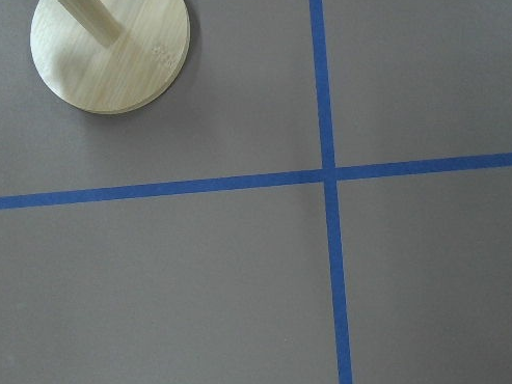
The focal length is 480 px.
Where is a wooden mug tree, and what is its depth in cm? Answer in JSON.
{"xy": [108, 44], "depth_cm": 37.2}
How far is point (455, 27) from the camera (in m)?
0.37
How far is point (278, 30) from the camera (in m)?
0.38
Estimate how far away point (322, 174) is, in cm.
37.2
